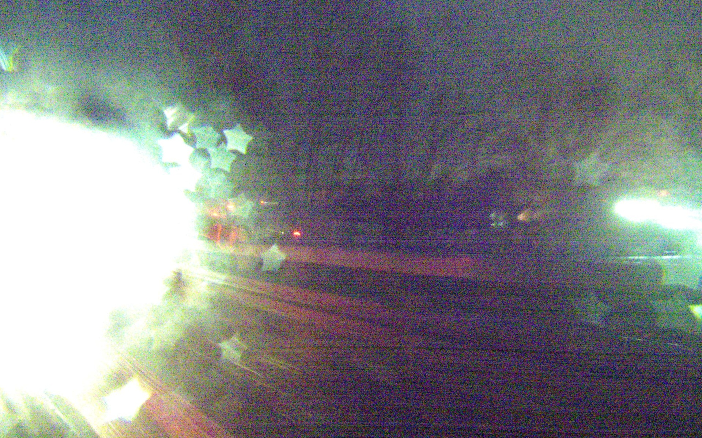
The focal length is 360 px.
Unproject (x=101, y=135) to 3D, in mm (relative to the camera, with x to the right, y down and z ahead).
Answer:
(-13692, -4517, 20473)

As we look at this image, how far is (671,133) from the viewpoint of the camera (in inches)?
534

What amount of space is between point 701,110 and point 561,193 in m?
11.3

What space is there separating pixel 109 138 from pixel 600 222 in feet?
91.3

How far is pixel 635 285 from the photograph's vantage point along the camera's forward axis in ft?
77.6

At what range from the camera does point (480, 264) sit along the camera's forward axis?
1493 inches

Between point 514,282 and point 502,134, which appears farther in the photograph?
point 514,282

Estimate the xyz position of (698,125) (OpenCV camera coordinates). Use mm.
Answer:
(18673, -4744, 19272)

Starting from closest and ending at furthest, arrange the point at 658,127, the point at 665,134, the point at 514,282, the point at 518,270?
1. the point at 665,134
2. the point at 658,127
3. the point at 514,282
4. the point at 518,270

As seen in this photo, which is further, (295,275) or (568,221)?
(295,275)

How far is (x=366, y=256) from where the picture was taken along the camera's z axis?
1852 inches

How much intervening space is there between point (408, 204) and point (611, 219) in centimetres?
809

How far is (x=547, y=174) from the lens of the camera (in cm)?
1393

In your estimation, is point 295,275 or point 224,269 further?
point 295,275

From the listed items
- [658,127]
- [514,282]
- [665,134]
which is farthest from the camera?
[514,282]

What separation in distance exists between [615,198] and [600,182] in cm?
80

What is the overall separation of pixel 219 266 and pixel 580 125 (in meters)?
16.0

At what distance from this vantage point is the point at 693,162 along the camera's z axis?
18.6 meters

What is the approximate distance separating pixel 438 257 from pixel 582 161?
3087cm

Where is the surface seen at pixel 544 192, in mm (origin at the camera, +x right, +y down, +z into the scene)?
(7631, -949, 14001)

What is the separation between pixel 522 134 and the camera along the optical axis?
549 inches

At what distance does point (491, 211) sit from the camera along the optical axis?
30.7 m

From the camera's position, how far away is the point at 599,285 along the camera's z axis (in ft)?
75.7
